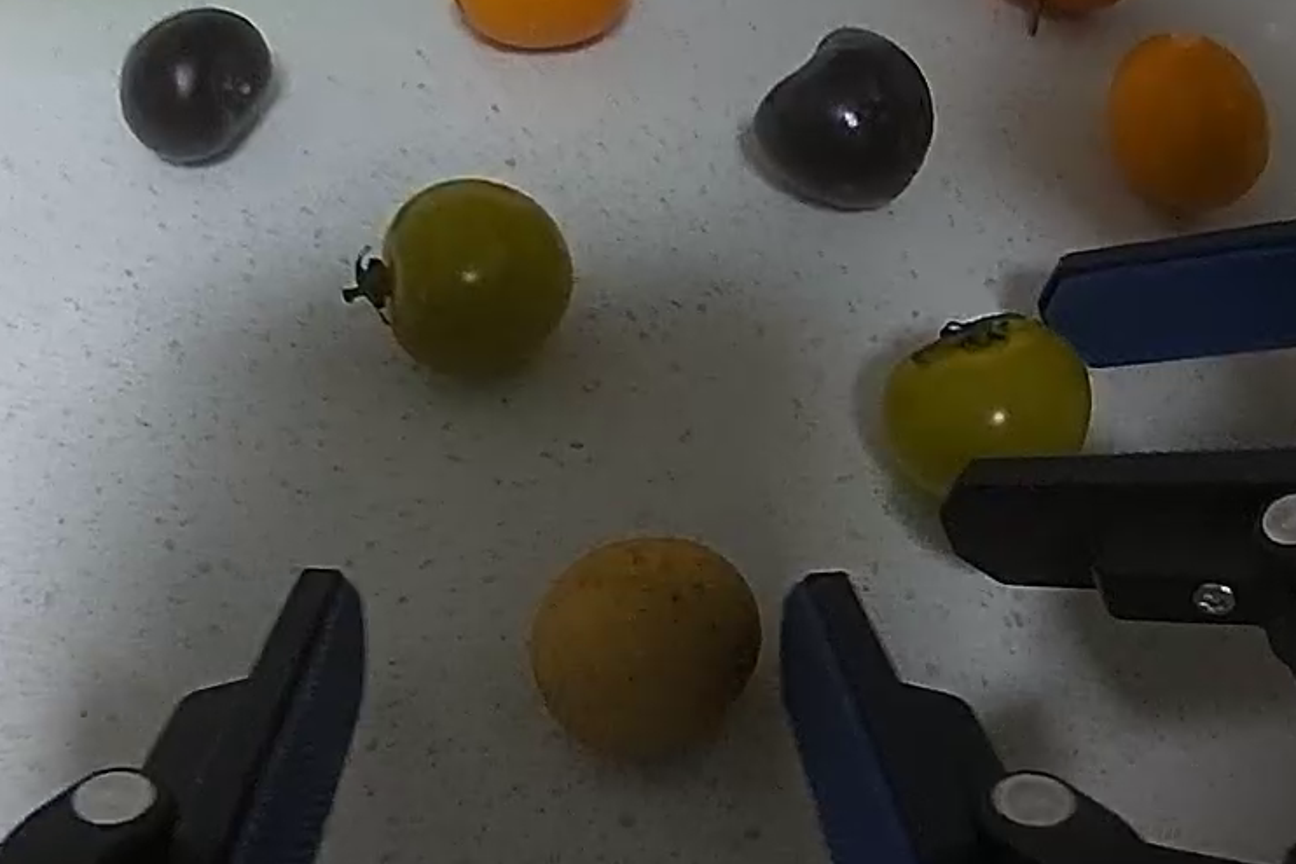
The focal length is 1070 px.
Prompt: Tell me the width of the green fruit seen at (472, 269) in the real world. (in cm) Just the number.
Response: 2.8

